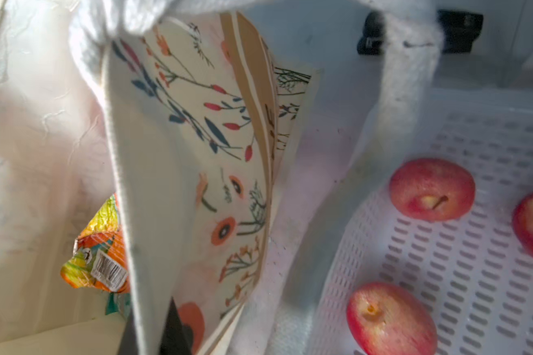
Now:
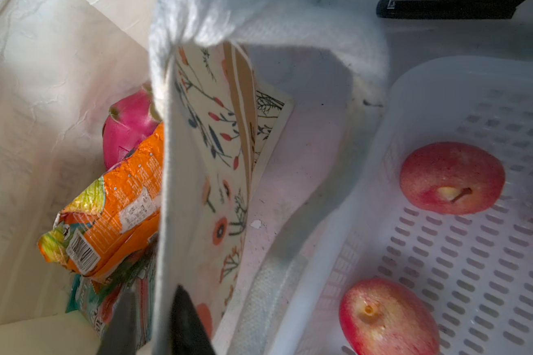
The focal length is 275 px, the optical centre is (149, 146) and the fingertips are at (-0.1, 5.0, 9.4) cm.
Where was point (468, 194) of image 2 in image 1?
[445, 201]
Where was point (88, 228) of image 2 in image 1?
[110, 246]
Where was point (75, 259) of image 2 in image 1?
[102, 279]
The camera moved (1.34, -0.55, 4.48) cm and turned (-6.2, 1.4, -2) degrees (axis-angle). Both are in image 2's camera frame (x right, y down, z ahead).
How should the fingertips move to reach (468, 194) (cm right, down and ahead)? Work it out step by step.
Same point in image 1: (445, 201)
Lens distortion: small
Corrected for the turn = (445, 201) rotated by (6.2, -1.4, 2) degrees = (425, 179)
Parallax in x = 425 - 468 = -43 px
Pixels from centre = 425 - 149 = 276 px
Depth = (focal length * move right - pixels from centre * move ahead) / parallax = (275 * 1.34 - 276 * 4.48) / (-43) = (368.5 - 1236.48) / (-43) = -867.98 / (-43) = 20.2 cm
Right of the camera ≈ 23.5 cm
Down from the camera ≈ 3.2 cm
From the fingertips = (right, down, depth) - fingertips = (23.5, 3.2, 20.2) - (-0.1, 5.0, 9.4) = (23.6, -1.8, 10.8) cm
Would the fingertips close on that exact spot? no
